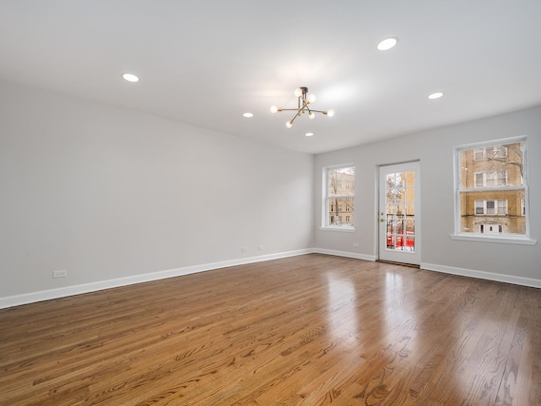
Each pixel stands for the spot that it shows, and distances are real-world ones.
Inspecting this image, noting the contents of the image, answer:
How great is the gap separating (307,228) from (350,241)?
113 cm

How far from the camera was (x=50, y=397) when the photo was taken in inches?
57.8

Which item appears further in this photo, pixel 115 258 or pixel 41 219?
pixel 115 258

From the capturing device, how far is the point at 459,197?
4.78m

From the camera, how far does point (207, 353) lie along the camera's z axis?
200cm

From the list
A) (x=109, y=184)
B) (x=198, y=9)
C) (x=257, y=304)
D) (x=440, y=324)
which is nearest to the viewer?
(x=198, y=9)

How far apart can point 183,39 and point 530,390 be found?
364 cm

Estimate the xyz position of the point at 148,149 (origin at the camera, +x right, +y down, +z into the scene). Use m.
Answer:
(-1.99, -0.87, 4.06)

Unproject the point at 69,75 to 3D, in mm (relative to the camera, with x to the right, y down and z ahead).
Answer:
(-2327, -1475, 2838)

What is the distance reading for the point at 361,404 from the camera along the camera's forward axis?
151cm

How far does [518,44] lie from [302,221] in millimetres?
4879

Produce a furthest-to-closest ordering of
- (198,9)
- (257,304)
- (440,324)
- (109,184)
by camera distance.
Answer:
1. (109,184)
2. (257,304)
3. (440,324)
4. (198,9)

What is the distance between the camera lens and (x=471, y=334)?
241 cm

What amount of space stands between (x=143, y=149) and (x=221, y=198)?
5.41 ft

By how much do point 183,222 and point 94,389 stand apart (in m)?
3.05

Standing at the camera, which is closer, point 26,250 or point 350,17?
point 350,17

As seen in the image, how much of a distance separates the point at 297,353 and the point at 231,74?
2856 mm

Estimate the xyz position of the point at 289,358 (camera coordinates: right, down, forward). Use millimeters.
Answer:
(138, 1179, 1941)

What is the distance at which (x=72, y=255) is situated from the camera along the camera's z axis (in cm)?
332

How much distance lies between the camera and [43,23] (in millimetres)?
2039

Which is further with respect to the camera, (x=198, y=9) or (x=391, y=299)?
(x=391, y=299)

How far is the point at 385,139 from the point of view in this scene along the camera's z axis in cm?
564

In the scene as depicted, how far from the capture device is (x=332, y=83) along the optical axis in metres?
3.14
